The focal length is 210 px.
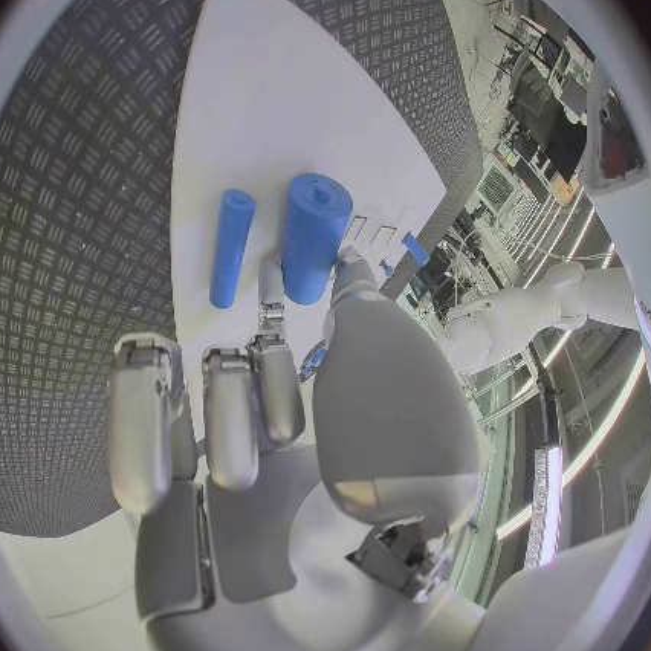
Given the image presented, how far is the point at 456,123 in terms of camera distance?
166 millimetres

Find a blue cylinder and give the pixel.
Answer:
[315, 234]

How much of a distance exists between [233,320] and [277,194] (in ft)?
0.27

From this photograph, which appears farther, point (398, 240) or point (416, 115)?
point (398, 240)

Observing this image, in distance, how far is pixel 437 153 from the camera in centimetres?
19.1

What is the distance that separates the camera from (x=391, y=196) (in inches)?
7.00

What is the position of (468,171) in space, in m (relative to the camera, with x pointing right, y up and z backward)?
(0.304, 0.255, -0.329)

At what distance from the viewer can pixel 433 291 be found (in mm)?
1681

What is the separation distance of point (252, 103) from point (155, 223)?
57 mm

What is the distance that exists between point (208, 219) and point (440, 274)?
1873 mm

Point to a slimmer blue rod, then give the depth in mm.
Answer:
(231, 245), 80 mm

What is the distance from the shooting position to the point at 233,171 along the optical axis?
0.242ft

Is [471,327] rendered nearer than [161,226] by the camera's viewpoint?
No

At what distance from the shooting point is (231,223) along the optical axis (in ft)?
0.24

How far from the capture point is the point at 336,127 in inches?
3.56

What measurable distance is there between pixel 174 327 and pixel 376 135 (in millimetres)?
164

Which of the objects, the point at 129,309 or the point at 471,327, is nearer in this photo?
the point at 129,309

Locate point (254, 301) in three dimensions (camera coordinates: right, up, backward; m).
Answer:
(-0.053, 0.014, -0.147)

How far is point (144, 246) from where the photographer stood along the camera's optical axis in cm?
6.6
